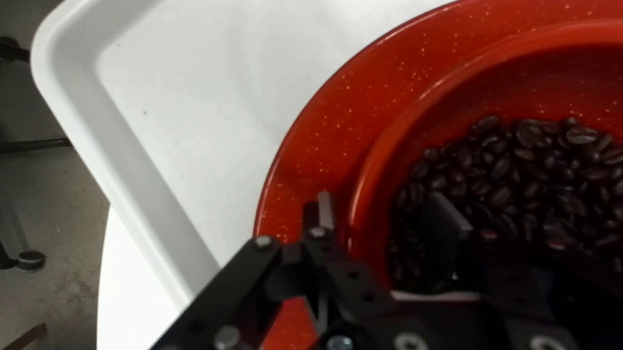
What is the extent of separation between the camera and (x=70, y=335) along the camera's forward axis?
1113 mm

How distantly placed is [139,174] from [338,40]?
5.28 inches

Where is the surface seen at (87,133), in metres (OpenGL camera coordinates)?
(-0.123, 0.023, -0.196)

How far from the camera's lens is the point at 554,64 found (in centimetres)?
13.9

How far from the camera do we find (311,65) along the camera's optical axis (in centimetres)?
19.2

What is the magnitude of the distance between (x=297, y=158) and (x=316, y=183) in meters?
0.015

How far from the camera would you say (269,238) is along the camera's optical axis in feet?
0.386

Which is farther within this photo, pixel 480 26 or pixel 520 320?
pixel 480 26

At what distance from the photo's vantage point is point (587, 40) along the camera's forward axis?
12.3 centimetres

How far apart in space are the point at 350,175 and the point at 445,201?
45mm

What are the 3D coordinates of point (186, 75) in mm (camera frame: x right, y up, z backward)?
(-72, 58, -206)

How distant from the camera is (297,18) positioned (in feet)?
0.631

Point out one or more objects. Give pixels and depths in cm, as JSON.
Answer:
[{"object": "plate", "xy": [336, 131], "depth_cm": 16.9}, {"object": "bowl", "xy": [535, 78], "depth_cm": 14.8}]

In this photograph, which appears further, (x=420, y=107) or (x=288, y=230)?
(x=288, y=230)

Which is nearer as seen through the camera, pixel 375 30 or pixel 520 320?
pixel 520 320

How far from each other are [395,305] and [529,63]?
0.358ft

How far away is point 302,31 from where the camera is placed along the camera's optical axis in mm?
192

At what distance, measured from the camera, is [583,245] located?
0.151m
